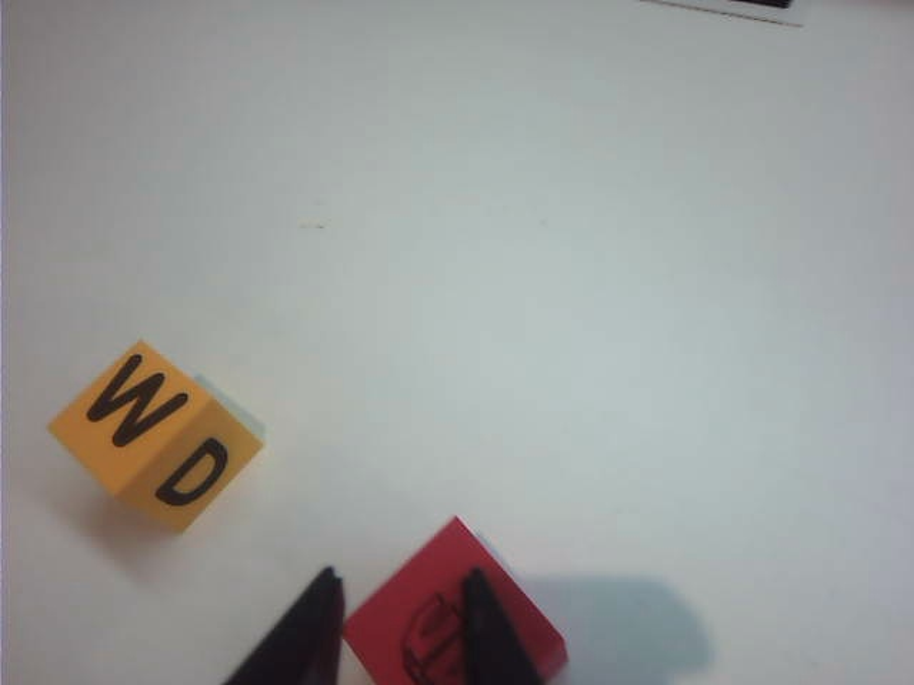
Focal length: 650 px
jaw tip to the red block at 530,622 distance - 5 in
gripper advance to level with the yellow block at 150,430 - 5 in
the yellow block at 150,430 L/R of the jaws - left
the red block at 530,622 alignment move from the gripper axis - right by 1 in and down by 4 in
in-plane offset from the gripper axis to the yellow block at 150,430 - left by 5 in and down by 3 in
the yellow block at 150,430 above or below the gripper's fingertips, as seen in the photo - above
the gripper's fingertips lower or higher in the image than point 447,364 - lower
